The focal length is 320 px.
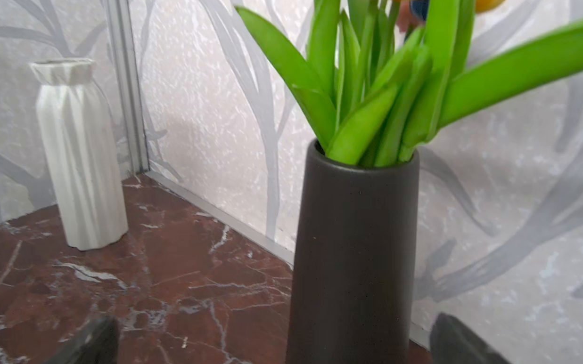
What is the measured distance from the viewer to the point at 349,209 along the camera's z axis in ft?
0.634

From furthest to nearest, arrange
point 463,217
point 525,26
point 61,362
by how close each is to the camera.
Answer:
point 463,217, point 525,26, point 61,362

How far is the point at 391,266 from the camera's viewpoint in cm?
20.9

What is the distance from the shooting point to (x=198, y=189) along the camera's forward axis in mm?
617

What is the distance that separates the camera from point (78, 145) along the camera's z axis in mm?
386

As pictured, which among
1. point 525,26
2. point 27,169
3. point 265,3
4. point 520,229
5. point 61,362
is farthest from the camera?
point 27,169

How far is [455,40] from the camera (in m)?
0.136

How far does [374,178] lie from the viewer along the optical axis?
18.4cm

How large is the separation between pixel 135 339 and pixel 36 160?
0.443m

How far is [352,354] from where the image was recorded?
0.232m

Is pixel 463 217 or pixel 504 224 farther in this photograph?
pixel 463 217

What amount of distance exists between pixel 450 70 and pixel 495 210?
210mm

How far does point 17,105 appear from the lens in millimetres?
523

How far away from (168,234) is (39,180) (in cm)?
32.5

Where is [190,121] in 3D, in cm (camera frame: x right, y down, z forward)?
(-18.8, -10.5, 57.0)

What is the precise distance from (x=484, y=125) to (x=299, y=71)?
195 millimetres

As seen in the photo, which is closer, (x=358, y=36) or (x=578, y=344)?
(x=358, y=36)

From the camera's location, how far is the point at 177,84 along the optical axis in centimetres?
55.8

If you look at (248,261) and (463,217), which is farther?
(248,261)

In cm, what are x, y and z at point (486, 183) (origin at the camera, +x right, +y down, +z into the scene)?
(17.6, 0.0, 30.4)

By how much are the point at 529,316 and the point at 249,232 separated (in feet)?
1.141

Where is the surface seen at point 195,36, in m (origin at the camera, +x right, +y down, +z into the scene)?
(-0.158, -0.222, 0.490)

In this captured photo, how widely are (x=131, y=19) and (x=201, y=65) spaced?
8.84 inches
